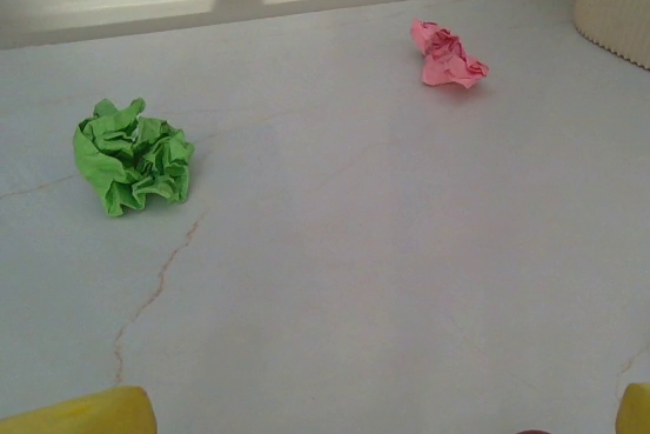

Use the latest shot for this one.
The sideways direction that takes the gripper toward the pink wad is right.
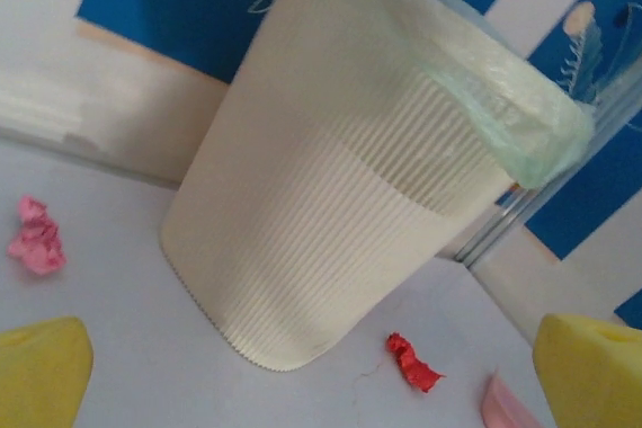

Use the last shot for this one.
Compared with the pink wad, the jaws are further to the right in the image.
